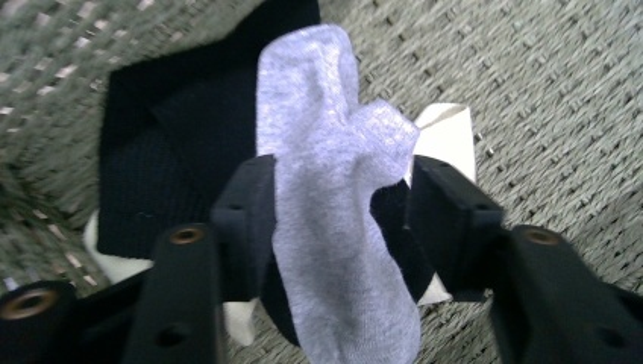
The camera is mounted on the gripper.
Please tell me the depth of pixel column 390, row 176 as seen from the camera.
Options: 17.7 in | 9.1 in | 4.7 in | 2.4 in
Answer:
4.7 in
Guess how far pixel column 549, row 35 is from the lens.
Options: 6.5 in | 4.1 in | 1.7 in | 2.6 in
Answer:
6.5 in
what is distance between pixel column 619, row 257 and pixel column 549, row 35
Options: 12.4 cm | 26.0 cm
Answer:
12.4 cm
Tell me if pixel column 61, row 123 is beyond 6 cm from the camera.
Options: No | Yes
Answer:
Yes
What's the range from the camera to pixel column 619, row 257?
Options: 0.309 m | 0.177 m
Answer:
0.177 m
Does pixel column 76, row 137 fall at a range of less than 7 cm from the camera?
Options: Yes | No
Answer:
No
